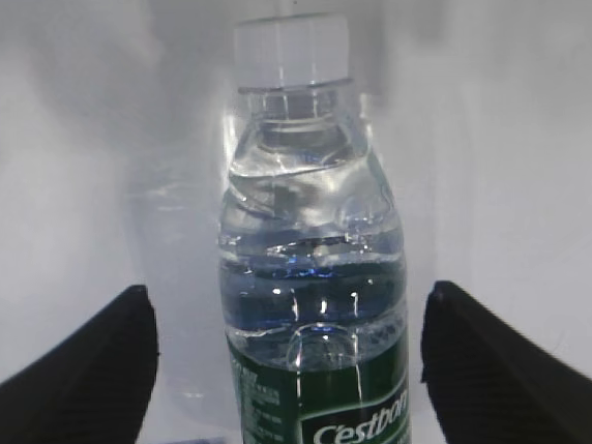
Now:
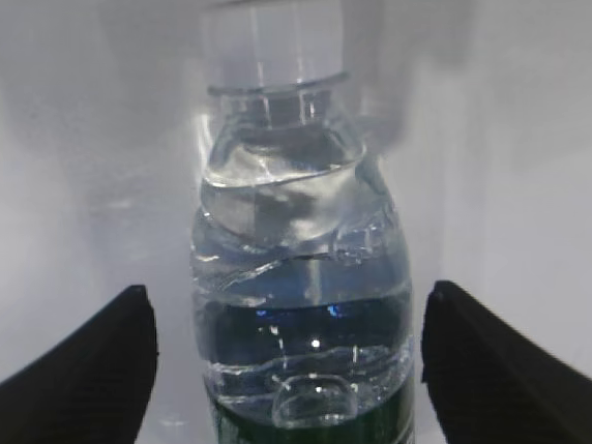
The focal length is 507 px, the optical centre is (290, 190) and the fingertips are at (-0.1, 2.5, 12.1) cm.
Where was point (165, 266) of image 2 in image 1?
[192, 249]
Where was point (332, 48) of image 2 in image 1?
[340, 56]
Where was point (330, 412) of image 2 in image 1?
[335, 358]
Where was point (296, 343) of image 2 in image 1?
[307, 303]
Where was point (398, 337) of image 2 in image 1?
[393, 298]
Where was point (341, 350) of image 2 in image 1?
[344, 306]
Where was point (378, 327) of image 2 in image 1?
[376, 289]
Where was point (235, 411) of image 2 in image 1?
[254, 359]
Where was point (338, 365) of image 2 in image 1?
[342, 319]
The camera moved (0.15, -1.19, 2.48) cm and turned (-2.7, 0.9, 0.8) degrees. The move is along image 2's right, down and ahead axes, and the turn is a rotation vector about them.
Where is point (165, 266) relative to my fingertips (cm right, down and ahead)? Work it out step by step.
In image 1: (192, 249)
Lens distortion: small
Corrected for the turn = (192, 249) rotated by (2.7, -0.9, -0.8) degrees = (185, 226)
Shift in y = 226 - 266 = -40 px
Pixels from centre = 226 - 190 = 36 px
Depth = (focal length * move down - pixels from centre * move ahead) / shift = (507 * (-1.19) - 36 * 2.48) / (-40) = (-603.33 - 89.28) / (-40) = -692.61 / (-40) = 17.3 cm
Right of the camera = (x - centre x) * depth / focal length = (165 - 290) * 17.3 / 507 = -4.3 cm
Down from the camera = (y - centre y) * depth / focal length = (266 - 190) * 17.3 / 507 = 2.6 cm
From the fingertips = (right, down, depth) - fingertips = (-4.3, 2.6, 17.3) - (-0.1, 2.5, 12.1) = (-4.2, 0.1, 5.2) cm
Between the fingers? no
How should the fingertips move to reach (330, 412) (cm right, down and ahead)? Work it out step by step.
In image 1: (335, 358)
Lens distortion: small
Corrected for the turn = (335, 358) rotated by (2.7, -0.9, -0.8) degrees = (329, 331)
Shift in y = 331 - 412 = -81 px
Pixels from centre = 331 - 190 = 141 px
Depth = (focal length * move down - pixels from centre * move ahead) / shift = (507 * (-1.19) - 141 * 2.48) / (-81) = (-603.33 - 349.68) / (-81) = -953.01 / (-81) = 11.8 cm
Right of the camera = (x - centre x) * depth / focal length = (330 - 290) * 11.8 / 507 = 0.9 cm
Down from the camera = (y - centre y) * depth / focal length = (412 - 190) * 11.8 / 507 = 5.2 cm
From the fingertips = (right, down, depth) - fingertips = (0.9, 5.2, 11.8) - (-0.1, 2.5, 12.1) = (1.0, 2.7, -0.3) cm
Between the fingers? no
